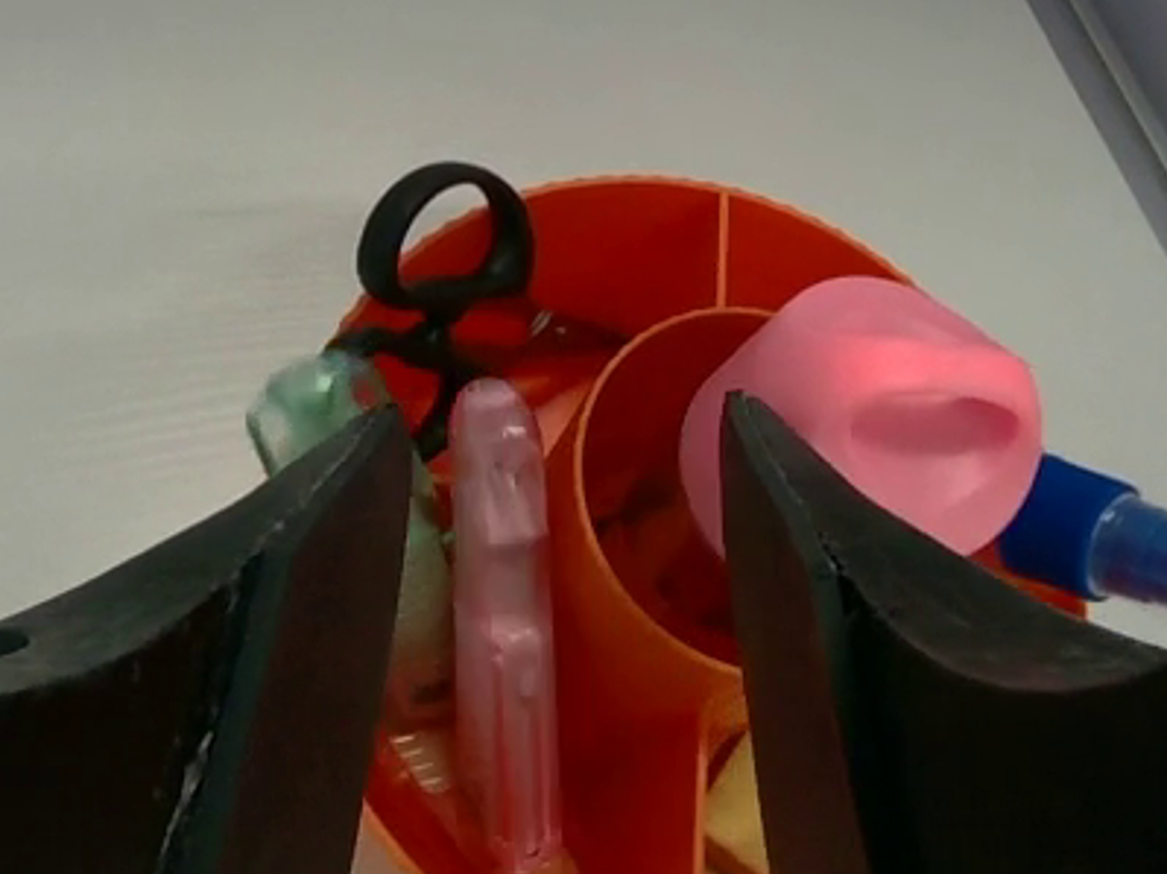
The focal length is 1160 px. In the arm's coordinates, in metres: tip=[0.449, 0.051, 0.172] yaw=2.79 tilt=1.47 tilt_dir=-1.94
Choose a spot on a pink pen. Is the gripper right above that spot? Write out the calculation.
Pink pen: pixel (504, 597)
Going straight down, the gripper lands at: (522, 527)
Gap right in the picture: about -0.002 m
Gap up in the picture: about -0.009 m
Picture right, in the arm's axes = (cos(yaw), sin(yaw)) = (cos(2.79), sin(2.79)) = (-0.939, 0.344)
Picture up, in the arm's axes = (-sin(yaw), cos(yaw)) = (-0.344, -0.939)
Move = gap right * picture right + gap up * picture up = -0.002 * (-0.939, 0.344) + (-0.009) * (-0.344, -0.939) = (0.005, 0.008) m
Target = tip + move = (0.449, 0.051) + (0.005, 0.008) = (0.454, 0.059) m
Length of the move = sqrt(0.005^2 + 0.008^2) = 0.009 m
Lined up (within 0.02 m)? 0.009 < 0.02, so yes
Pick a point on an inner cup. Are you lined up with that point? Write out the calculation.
Inner cup: pixel (641, 454)
Going straight down, the gripper lands at: (522, 527)
Gap right in the picture: about 0.020 m
Gap up in the picture: about 0.017 m
Picture right, in the arm's axes = (cos(yaw), sin(yaw)) = (cos(2.79), sin(2.79)) = (-0.939, 0.344)
Picture up, in the arm's axes = (-sin(yaw), cos(yaw)) = (-0.344, -0.939)
Move = gap right * picture right + gap up * picture up = 0.020 * (-0.939, 0.344) + 0.017 * (-0.344, -0.939) = (-0.025, -0.009) m
Target = tip + move = (0.449, 0.051) + (-0.025, -0.009) = (0.424, 0.042) m
Length of the move = sqrt((-0.025)^2 + (-0.009)^2) = 0.027 m
Lined up (within 0.02 m)? 0.027 >= 0.02, so no
